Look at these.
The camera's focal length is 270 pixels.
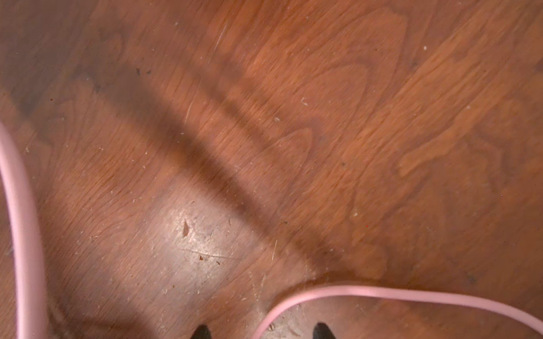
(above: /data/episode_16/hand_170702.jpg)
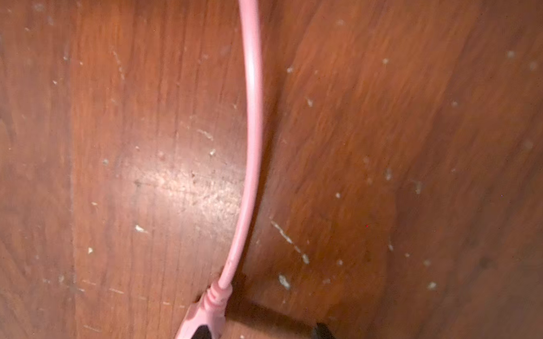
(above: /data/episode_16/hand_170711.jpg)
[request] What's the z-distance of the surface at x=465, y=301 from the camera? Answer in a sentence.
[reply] The surface at x=465, y=301 lies at roughly 0.084 m from the camera.
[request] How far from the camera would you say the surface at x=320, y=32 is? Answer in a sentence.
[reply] The depth at the surface at x=320, y=32 is 0.073 m.
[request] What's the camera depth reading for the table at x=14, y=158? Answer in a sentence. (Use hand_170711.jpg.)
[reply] Measured from the camera, the table at x=14, y=158 is 0.104 m away.
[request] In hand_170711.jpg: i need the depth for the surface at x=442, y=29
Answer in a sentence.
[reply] Relative to the camera, the surface at x=442, y=29 sits at a depth of 0.068 m.
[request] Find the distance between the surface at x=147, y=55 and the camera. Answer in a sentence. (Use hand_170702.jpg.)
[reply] Measured from the camera, the surface at x=147, y=55 is 0.171 m away.
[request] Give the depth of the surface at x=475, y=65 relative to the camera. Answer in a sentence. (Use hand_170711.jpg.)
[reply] The distance between the camera and the surface at x=475, y=65 comes out to 0.069 m.
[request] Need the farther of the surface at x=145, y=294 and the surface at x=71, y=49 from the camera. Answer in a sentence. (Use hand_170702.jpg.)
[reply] Seen from the camera, of the surface at x=145, y=294 and the surface at x=71, y=49 the further one is the surface at x=71, y=49.
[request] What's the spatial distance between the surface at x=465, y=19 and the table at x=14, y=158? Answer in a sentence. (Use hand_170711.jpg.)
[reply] distance from the surface at x=465, y=19 to the table at x=14, y=158 is roughly 0.154 m
